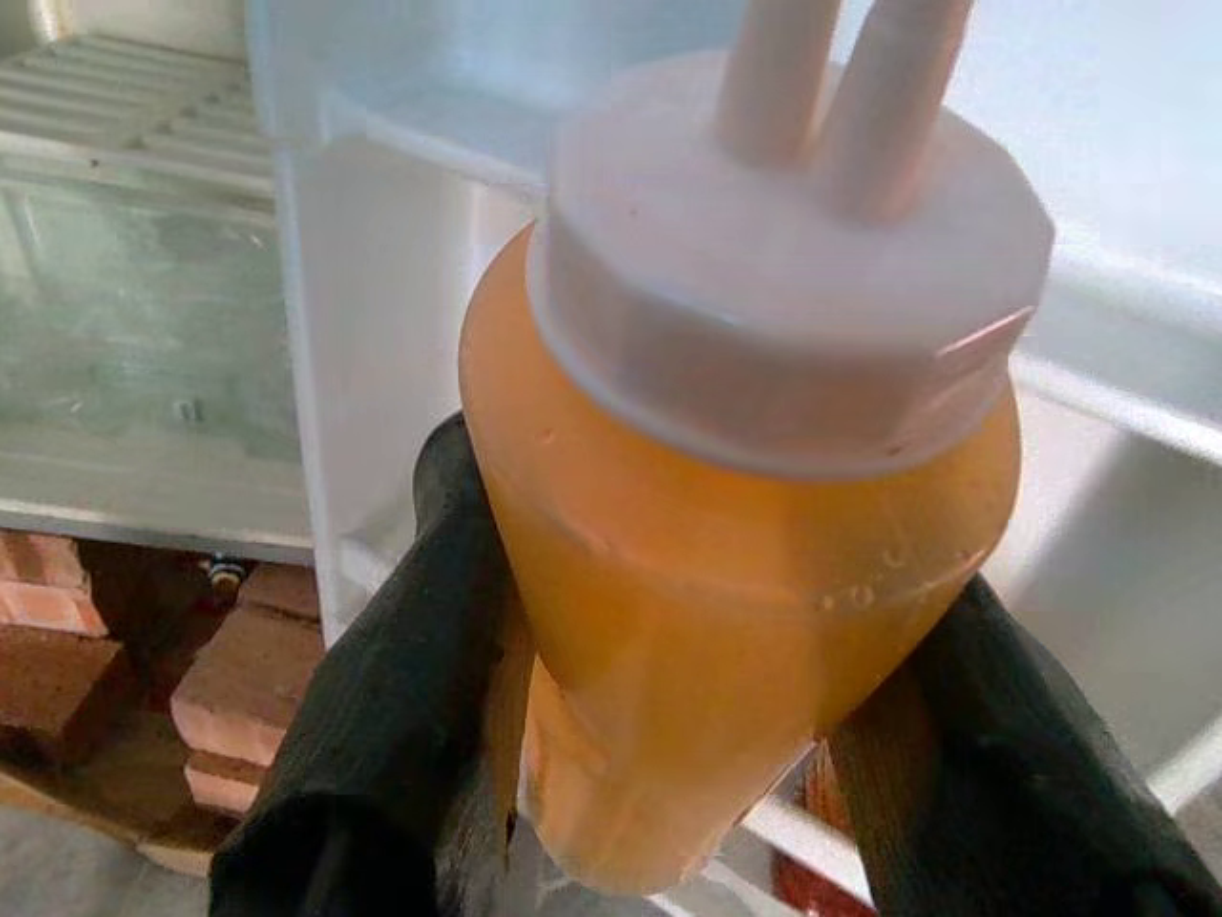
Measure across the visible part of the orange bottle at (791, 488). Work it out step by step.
True size ≈ 4.3 cm
Endpoints: (472, 446), (1010, 517)
Size in the image = √((1010 - 472)² + (517 - 446)²) = 543 px
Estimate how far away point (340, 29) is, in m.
0.240
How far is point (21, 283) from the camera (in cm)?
55.7
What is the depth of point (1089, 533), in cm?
25.6
